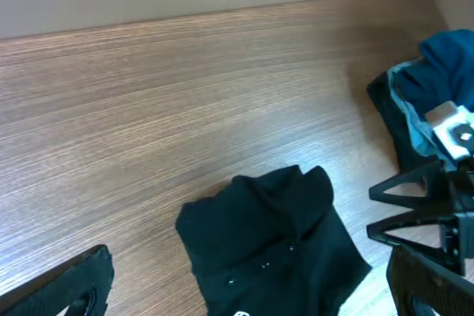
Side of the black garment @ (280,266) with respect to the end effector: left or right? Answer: right
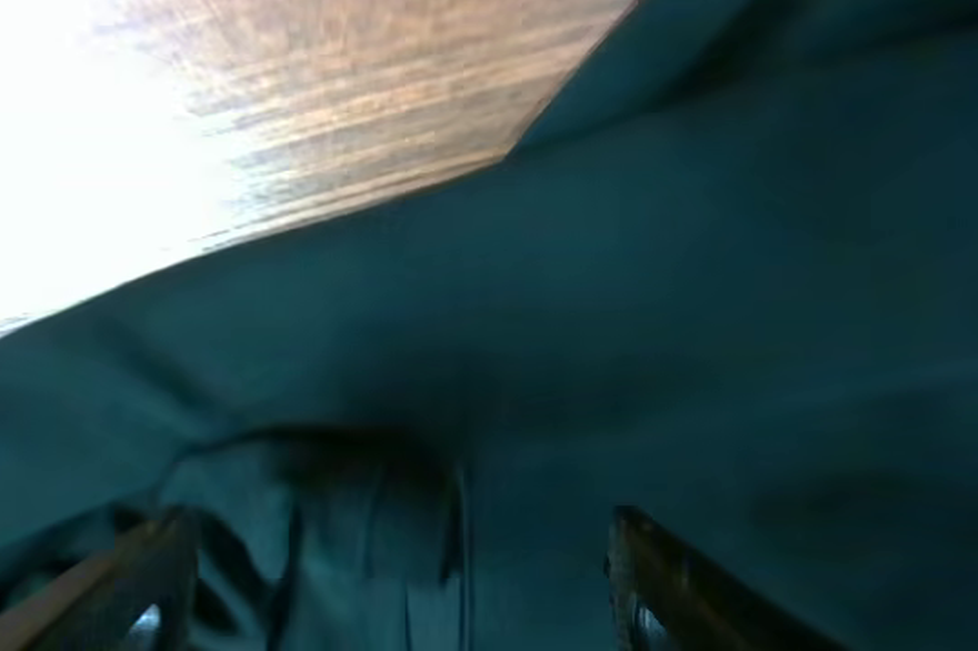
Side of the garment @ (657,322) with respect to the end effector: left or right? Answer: right
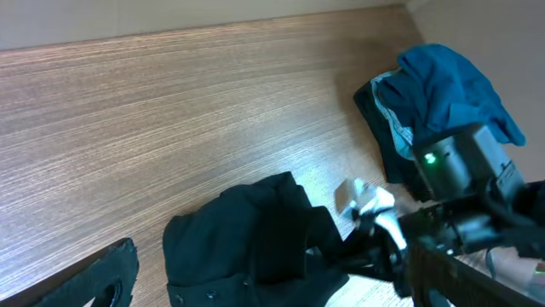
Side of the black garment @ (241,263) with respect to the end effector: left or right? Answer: left
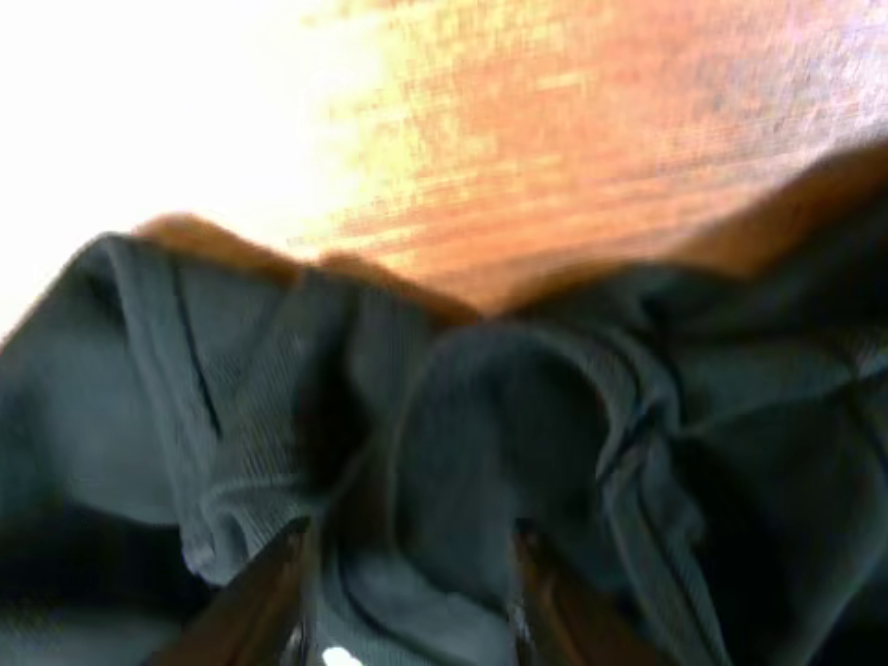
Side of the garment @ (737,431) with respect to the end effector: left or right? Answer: right
